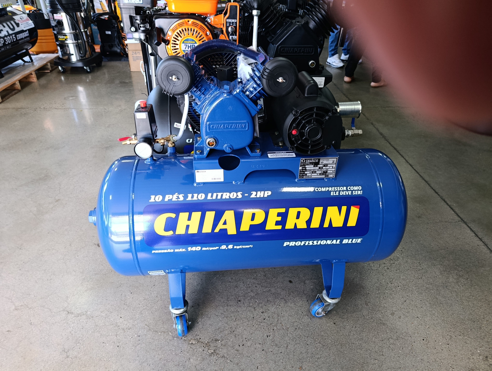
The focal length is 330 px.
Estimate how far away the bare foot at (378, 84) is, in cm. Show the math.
Edge pixels: (370, 85), (386, 82)
Actual size ≈ 20.6 cm
Size in pixels = √((386 - 370)² + (85 - 82)²) = 16 px
Distance = focal length × actual size / size in pixels = 330 × 20.6 / 16 = 424.9 cm
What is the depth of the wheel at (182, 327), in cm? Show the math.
Edge pixels: (180, 315), (182, 336)
Actual size ≈ 7.3 cm
Size in pixels = √((182 - 180)² + (336 - 315)²) = 21 px
Distance = focal length × actual size / size in pixels = 330 × 7.3 / 21 = 114.7 cm
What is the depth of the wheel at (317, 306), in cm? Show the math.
Edge pixels: (317, 295), (317, 317)
Actual size ≈ 8.0 cm
Size in pixels = 317 - 295 = 22 px
Distance = focal length × actual size / size in pixels = 330 × 8.0 / 22 = 120.0 cm
